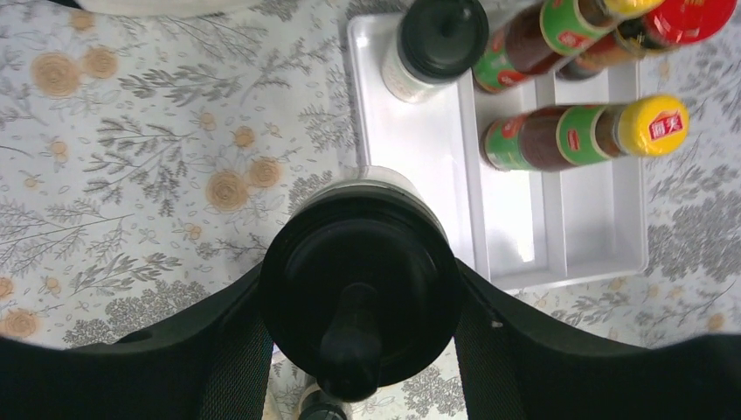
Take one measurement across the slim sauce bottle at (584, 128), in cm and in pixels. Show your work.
True size ≈ 3.9 cm
Edge pixels: (581, 105), (589, 164)
Size in pixels = √((589 − 581)² + (164 − 105)²) = 60 px
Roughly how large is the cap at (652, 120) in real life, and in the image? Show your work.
True size ≈ 3.1 cm
Edge pixels: (650, 96), (655, 154)
Size in pixels = √((655 − 650)² + (154 − 96)²) = 58 px
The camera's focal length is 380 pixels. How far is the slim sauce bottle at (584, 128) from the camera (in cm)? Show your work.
Distance from the camera = focal length × true size ÷ size in pixels = 380 × 3.9 ÷ 60 = 24.7 cm
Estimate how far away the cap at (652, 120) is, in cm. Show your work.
Distance from the camera = focal length × true size ÷ size in pixels = 380 × 3.1 ÷ 58 = 20.3 cm
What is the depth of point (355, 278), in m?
0.107
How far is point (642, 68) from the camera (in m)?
0.391
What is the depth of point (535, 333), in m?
0.075
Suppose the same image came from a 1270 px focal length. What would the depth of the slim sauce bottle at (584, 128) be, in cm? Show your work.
Distance from the camera = focal length × true size ÷ size in pixels = 1270 × 3.9 ÷ 60 = 82.5 cm
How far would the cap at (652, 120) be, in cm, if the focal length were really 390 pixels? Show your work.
Distance from the camera = focal length × true size ÷ size in pixels = 390 × 3.1 ÷ 58 = 20.8 cm
